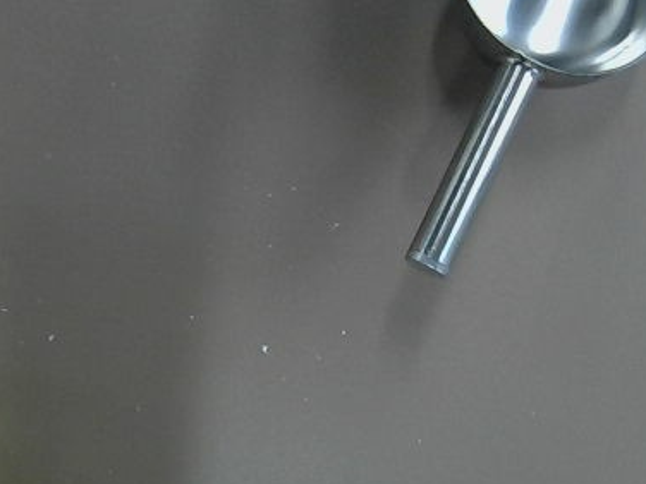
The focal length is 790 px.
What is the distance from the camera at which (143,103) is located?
364mm

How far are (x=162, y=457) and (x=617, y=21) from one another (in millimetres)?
282

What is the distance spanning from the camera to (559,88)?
1.137 feet

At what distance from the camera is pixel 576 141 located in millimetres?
374

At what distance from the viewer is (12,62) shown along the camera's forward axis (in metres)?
0.362

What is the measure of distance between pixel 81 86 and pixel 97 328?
0.112m

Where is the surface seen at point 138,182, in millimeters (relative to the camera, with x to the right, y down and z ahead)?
(-85, -27, 364)

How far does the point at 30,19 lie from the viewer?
36.2 centimetres

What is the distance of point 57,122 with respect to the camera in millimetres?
362

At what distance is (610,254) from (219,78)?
20.1cm

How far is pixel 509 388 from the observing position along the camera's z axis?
37.2cm

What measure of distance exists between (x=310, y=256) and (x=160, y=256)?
6.9 centimetres

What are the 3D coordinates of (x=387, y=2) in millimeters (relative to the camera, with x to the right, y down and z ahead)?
(30, -112, 370)

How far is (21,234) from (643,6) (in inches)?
11.61

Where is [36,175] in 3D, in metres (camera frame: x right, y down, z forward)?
(-0.131, -0.030, 0.362)

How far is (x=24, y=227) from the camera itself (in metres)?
0.362

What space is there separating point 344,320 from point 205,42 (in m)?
0.144

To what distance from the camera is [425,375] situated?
1.215ft
